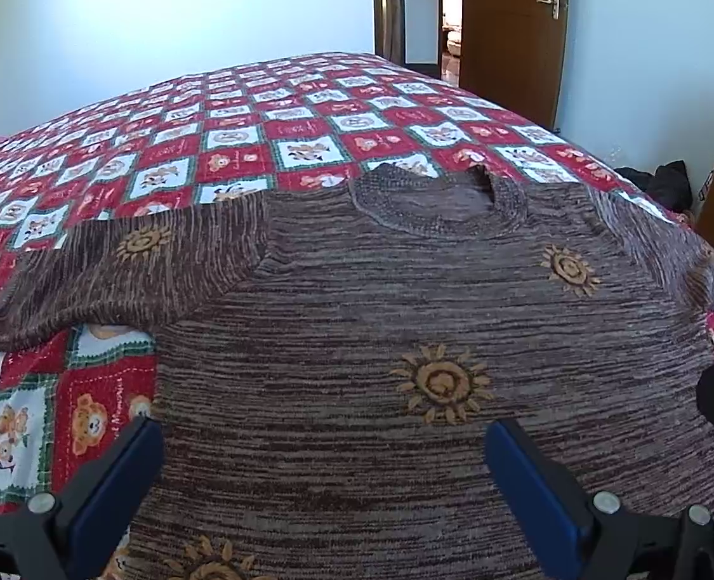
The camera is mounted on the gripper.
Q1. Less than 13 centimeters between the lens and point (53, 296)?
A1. Nope

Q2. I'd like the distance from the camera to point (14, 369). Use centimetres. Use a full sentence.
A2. Measured from the camera, point (14, 369) is 21.5 centimeters away.

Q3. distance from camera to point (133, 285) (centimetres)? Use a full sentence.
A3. Point (133, 285) sits 27.4 centimeters from the camera.

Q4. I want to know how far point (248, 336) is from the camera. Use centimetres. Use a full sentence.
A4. The camera is separated from point (248, 336) by 23.6 centimeters.

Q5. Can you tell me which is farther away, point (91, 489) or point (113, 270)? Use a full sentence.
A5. Comparing point (91, 489) with point (113, 270), the object at greater depth is point (113, 270).

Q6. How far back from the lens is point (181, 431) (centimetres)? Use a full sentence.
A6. The distance from the camera to point (181, 431) comes out to 18.5 centimeters.

